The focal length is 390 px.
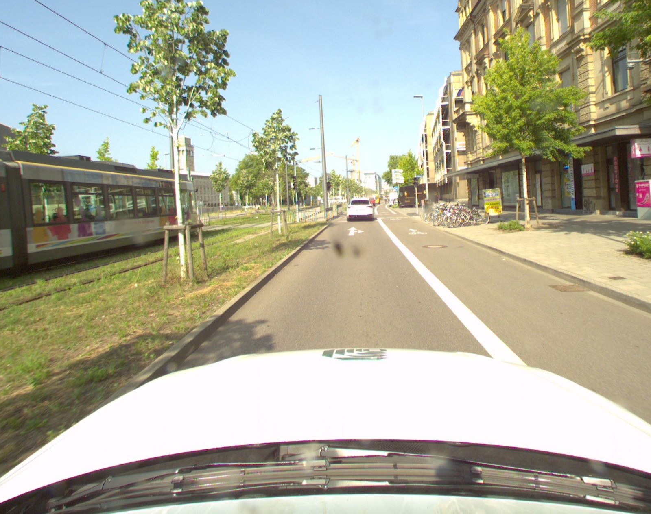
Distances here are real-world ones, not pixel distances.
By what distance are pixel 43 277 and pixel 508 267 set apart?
11230 millimetres

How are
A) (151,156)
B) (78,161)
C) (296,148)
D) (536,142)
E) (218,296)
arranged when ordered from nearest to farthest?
(218,296)
(78,161)
(536,142)
(296,148)
(151,156)

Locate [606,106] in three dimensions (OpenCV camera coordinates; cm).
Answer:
(1245, -649, 1595)

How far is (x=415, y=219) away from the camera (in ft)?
86.0

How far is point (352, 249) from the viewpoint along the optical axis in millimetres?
12170

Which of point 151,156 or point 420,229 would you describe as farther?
point 151,156

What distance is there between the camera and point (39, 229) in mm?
11275

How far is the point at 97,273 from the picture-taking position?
10.8m

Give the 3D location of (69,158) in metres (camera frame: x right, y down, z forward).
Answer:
(-8.08, -3.11, 12.75)

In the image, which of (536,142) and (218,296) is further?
(536,142)

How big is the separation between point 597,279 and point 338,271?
4690mm

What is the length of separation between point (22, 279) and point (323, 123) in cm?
2386

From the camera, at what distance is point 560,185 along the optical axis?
20775mm

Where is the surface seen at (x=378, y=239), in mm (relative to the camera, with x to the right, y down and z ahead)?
(2018, -653, 14568)

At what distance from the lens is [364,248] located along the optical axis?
12228mm

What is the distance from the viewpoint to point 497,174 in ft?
93.6

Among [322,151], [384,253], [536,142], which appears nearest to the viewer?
[384,253]

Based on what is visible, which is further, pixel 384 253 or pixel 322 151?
pixel 322 151

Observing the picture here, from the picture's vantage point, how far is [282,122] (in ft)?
56.6

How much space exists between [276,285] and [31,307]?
13.3ft

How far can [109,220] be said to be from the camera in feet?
46.9

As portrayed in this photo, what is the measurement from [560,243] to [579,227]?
400cm

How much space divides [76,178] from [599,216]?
1977cm
